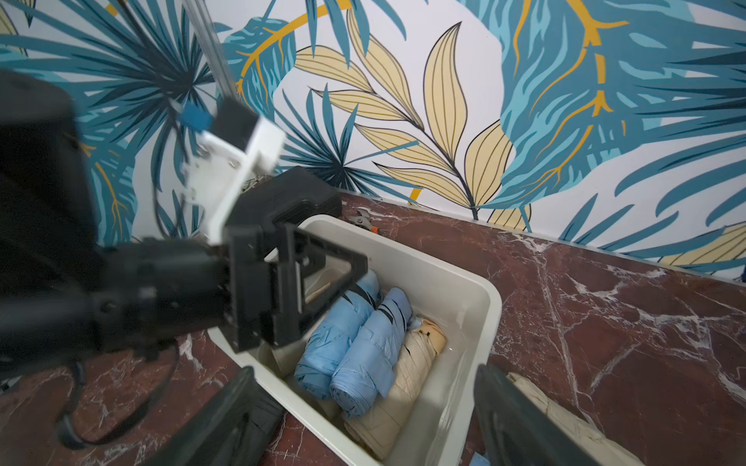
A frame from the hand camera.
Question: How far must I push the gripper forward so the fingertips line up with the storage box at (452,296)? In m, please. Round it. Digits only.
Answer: 0.21

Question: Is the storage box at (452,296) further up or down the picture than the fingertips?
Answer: up

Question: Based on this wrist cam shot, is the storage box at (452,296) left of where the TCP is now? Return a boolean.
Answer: false

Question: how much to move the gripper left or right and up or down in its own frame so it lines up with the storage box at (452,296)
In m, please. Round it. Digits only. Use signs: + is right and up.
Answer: (0.11, -0.14)

